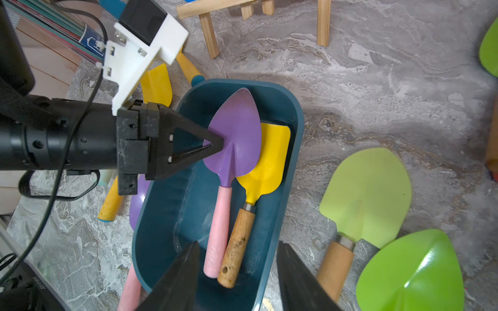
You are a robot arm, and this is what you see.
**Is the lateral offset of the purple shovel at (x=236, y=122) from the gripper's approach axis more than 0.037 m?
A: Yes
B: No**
B

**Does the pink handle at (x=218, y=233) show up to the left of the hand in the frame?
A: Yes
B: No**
A

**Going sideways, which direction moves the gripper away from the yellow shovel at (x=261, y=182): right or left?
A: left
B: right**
A

